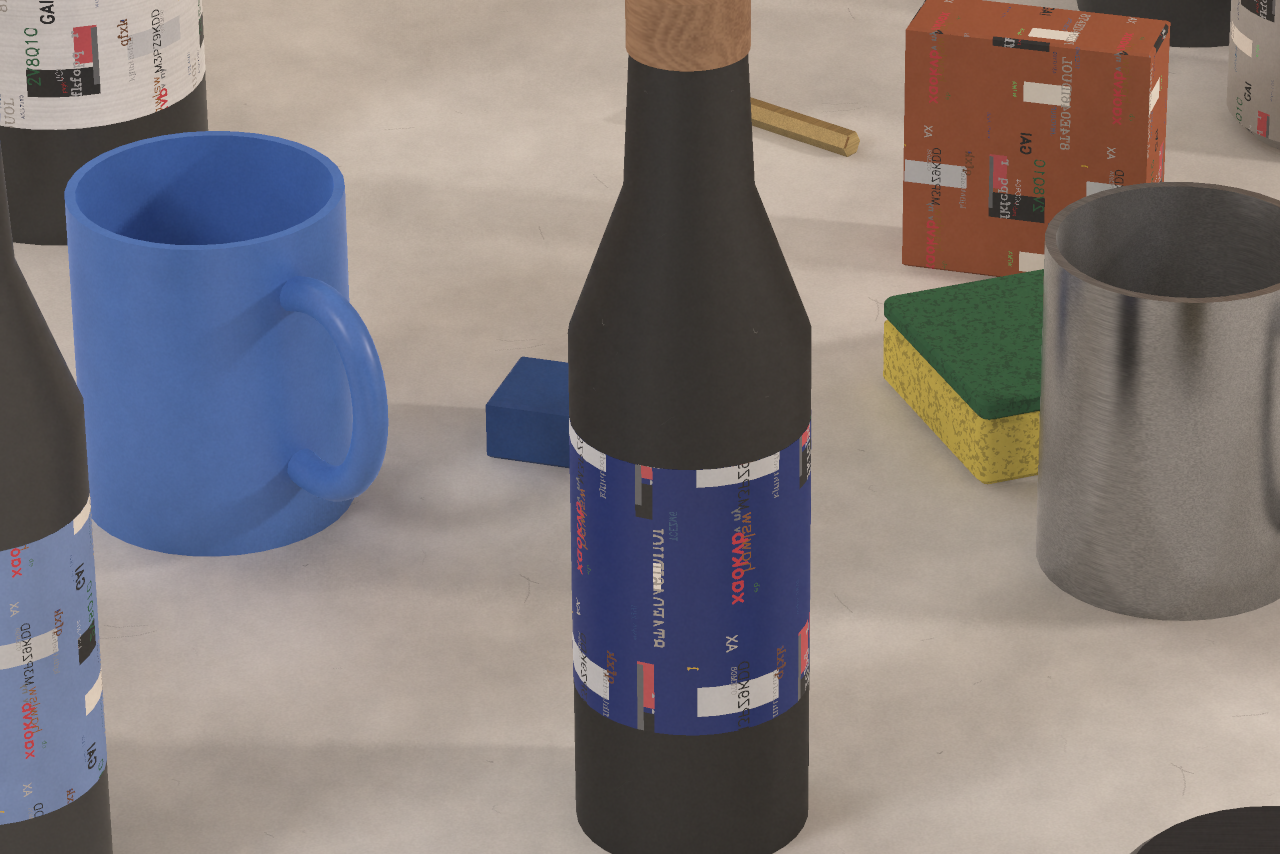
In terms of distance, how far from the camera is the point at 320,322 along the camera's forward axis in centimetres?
145.4

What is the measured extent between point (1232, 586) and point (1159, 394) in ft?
0.21

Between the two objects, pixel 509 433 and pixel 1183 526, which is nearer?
pixel 1183 526

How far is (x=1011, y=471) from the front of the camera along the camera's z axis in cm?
152.7

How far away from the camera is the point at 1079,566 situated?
57.63 inches

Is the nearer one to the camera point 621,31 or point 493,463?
point 493,463

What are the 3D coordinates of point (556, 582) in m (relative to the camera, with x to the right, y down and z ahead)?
(-0.023, 0.043, 1.480)

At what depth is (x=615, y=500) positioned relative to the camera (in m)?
1.30

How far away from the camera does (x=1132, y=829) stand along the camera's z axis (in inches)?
53.67

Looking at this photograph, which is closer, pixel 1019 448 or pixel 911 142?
pixel 1019 448

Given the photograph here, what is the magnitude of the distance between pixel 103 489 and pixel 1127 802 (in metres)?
0.32

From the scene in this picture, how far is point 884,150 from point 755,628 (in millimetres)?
438

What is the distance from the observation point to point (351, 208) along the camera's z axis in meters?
1.70

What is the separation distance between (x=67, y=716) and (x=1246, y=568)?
34.6 centimetres

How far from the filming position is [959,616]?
1.46 metres

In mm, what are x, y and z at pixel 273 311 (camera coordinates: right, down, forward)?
(-101, -32, 1465)

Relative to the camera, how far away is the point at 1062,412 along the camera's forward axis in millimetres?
1450
